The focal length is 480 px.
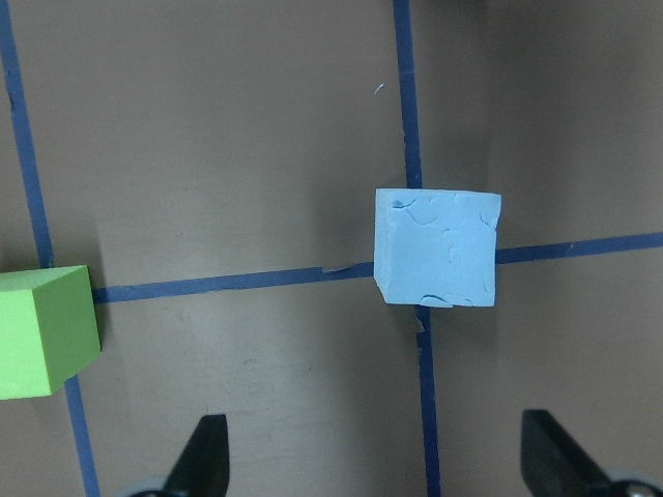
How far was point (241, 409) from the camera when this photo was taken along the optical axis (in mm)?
329

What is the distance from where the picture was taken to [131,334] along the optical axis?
1.051ft

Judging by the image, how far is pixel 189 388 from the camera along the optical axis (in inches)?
12.83

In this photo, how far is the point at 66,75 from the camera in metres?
0.293

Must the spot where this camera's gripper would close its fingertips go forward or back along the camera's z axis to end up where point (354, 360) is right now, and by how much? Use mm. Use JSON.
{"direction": "forward", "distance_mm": 165}

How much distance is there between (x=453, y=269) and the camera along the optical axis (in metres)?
0.258

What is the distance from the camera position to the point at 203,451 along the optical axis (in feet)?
0.399

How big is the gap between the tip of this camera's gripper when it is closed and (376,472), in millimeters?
207

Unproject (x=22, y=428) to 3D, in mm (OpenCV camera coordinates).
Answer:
(-216, 125, 329)

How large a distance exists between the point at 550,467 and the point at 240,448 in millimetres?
256

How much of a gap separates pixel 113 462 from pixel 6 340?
0.126 metres

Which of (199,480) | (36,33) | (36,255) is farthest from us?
(36,255)

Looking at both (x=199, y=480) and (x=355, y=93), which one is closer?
(x=199, y=480)

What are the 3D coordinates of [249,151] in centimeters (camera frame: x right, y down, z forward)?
(-5.5, -6.1, 30.3)

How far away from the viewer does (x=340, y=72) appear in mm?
296

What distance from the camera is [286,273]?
0.316 metres

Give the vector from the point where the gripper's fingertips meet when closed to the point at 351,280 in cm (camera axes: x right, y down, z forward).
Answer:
(-0.1, -3.7, 15.8)

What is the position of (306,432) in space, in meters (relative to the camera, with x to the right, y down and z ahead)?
(-0.021, 0.128, 0.333)

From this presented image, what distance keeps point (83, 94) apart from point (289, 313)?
0.618ft

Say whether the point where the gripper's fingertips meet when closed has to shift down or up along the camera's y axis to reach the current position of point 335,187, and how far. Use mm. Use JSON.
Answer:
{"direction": "up", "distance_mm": 97}

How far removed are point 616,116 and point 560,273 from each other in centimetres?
10.6

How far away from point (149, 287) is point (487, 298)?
0.213m

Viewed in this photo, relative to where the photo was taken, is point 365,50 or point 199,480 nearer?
point 199,480

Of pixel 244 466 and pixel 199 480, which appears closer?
pixel 199 480

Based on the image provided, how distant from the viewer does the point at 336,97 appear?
0.979 ft

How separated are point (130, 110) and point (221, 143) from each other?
0.059 m

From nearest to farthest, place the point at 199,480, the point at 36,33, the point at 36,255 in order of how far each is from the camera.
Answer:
the point at 199,480
the point at 36,33
the point at 36,255
